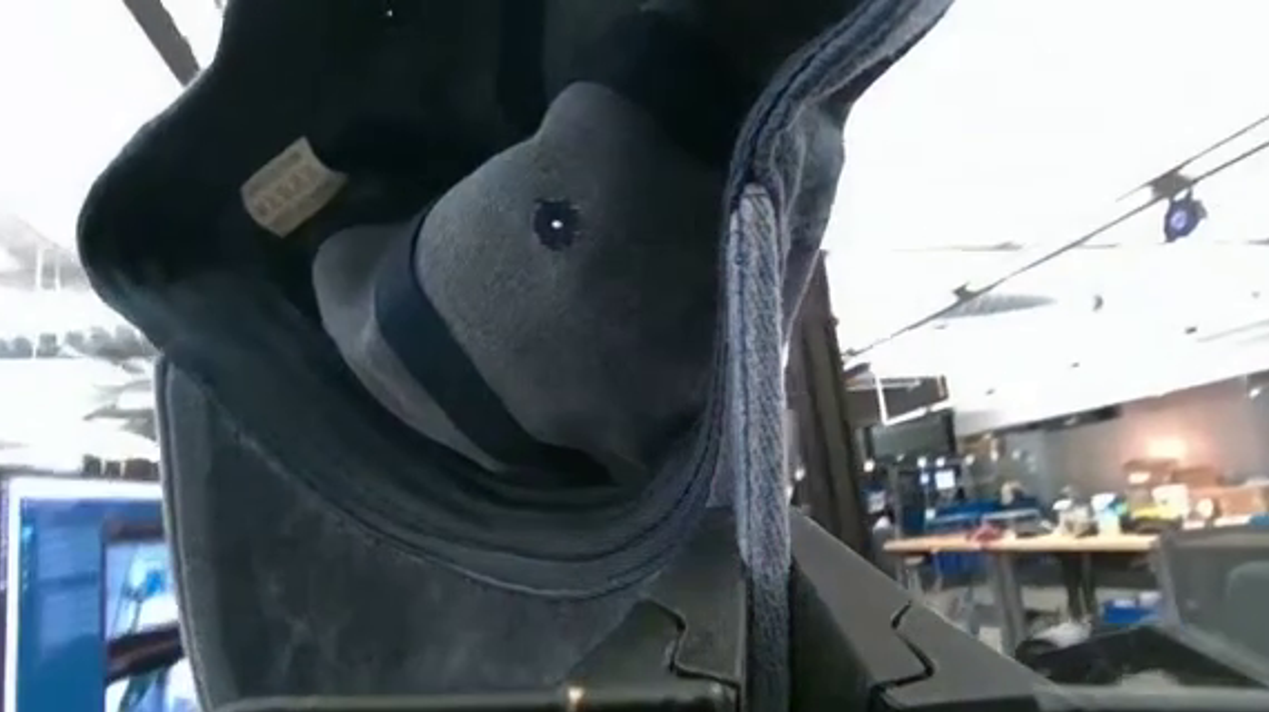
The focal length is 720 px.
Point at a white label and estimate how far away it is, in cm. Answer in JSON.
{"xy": [292, 185], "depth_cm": 17.9}
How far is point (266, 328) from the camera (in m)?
0.176
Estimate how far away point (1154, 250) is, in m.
4.640
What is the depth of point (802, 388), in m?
0.519
